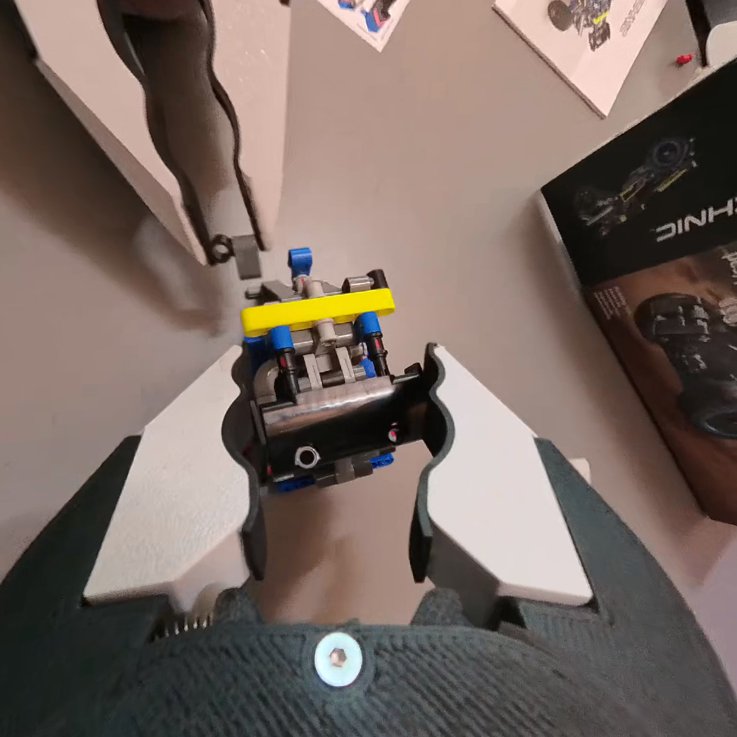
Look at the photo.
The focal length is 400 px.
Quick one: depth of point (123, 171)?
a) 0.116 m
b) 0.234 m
a) 0.116 m
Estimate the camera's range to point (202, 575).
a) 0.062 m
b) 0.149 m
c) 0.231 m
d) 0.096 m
a) 0.062 m
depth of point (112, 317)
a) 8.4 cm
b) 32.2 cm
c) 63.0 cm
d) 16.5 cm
d) 16.5 cm
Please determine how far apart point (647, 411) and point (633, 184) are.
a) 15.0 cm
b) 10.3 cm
a) 15.0 cm
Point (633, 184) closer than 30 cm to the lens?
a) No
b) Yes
b) Yes
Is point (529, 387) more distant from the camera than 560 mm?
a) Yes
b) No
b) No
